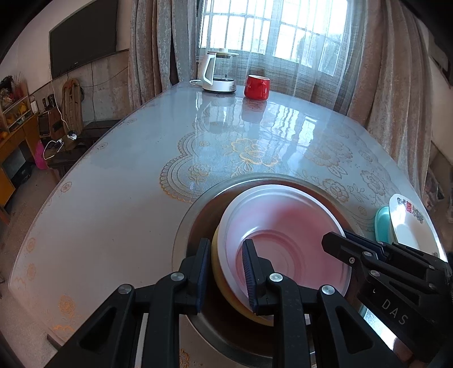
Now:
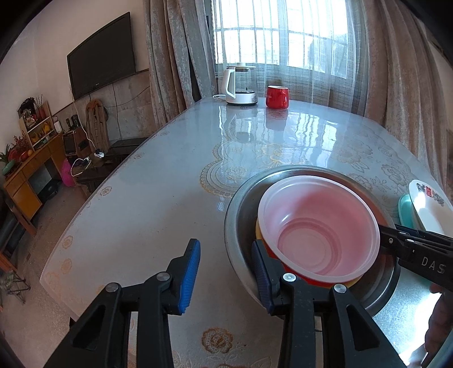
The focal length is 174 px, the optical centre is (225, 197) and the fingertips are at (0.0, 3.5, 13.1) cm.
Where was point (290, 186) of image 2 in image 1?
[258, 197]
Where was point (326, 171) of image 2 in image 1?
[297, 181]
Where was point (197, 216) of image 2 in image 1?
[152, 222]
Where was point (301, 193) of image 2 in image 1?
[268, 204]
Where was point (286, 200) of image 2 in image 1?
[252, 211]
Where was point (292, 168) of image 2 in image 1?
[261, 176]
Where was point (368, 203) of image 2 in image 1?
[338, 219]
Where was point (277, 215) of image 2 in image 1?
[241, 226]
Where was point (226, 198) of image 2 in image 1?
[185, 204]
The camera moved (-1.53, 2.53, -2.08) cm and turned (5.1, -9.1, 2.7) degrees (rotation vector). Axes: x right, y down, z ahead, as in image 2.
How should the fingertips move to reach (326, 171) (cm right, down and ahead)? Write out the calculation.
In image 1: (297, 181)
Lens distortion: too large to triangulate
Depth by eye ≈ 18.3 cm
Right of the camera ≈ 12.2 cm
Down from the camera ≈ -3.2 cm
From the fingertips = (right, down, depth) - fingertips = (12.2, -3.2, 18.3) - (0.0, 3.5, 13.1) = (12.2, -6.7, 5.2) cm
Between the fingers? no
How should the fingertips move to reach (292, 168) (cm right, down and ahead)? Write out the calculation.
In image 1: (261, 176)
Lens distortion: too large to triangulate
Depth by eye ≈ 19.0 cm
Right of the camera ≈ 7.7 cm
Down from the camera ≈ -3.5 cm
From the fingertips = (right, down, depth) - fingertips = (7.7, -3.5, 19.0) - (0.0, 3.5, 13.1) = (7.7, -7.0, 5.9) cm
Between the fingers? no
